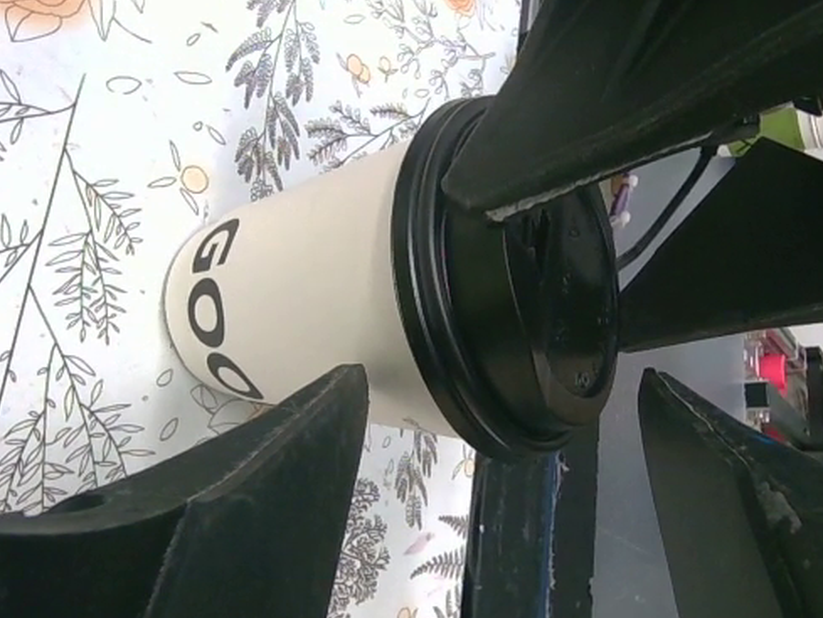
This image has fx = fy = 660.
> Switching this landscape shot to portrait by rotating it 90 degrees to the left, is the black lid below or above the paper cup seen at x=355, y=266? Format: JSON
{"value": "above"}
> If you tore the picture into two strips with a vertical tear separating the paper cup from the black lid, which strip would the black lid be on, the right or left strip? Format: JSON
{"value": "right"}
